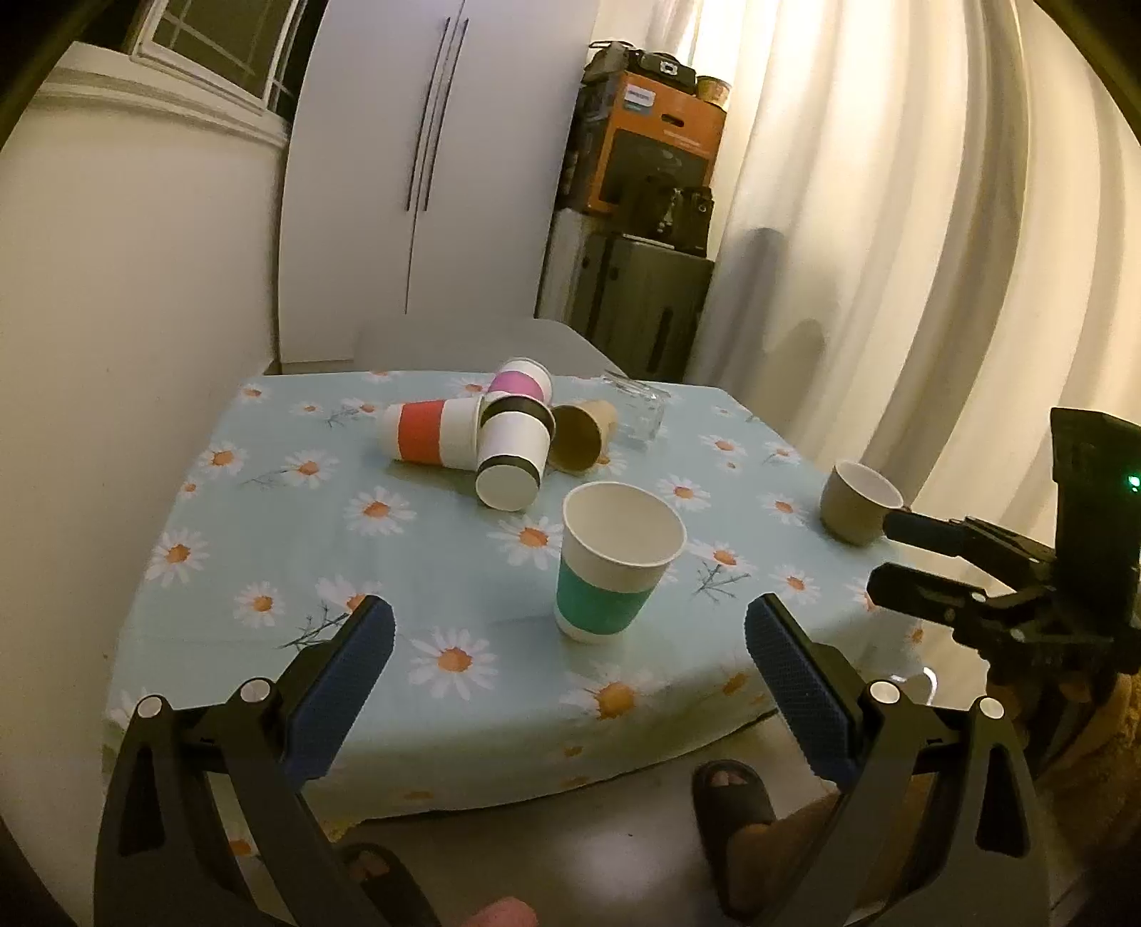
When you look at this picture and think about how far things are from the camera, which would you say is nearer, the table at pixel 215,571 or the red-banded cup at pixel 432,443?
The table.
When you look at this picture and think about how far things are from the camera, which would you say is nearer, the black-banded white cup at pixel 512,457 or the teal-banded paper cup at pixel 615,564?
The teal-banded paper cup.
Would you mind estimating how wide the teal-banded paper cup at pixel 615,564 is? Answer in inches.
Approximately 2.4 inches.
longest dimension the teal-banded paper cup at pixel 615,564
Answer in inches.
Approximately 3.8 inches.
